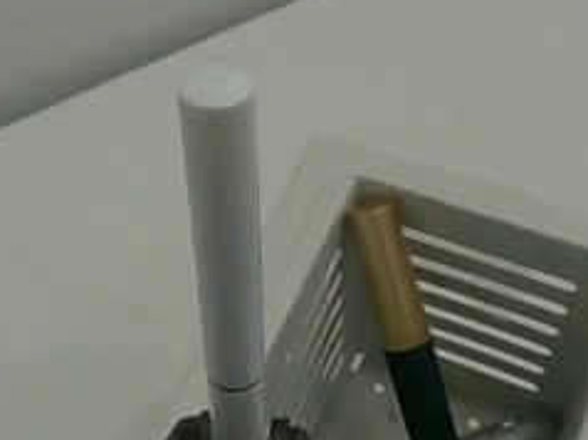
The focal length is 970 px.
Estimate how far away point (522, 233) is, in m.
0.245
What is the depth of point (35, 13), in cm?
41.7
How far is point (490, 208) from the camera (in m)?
0.246
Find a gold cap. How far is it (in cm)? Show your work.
Pixel: (376, 213)
Opposite edges: (370, 199), (405, 348)
Span in pixels = √((405 - 370)² + (348 - 199)²) = 153 px
Real span ≈ 4.1 cm
Distance from the camera = focal length · real span / span in pixels = 970 · 4.1 / 153 = 26.0 cm
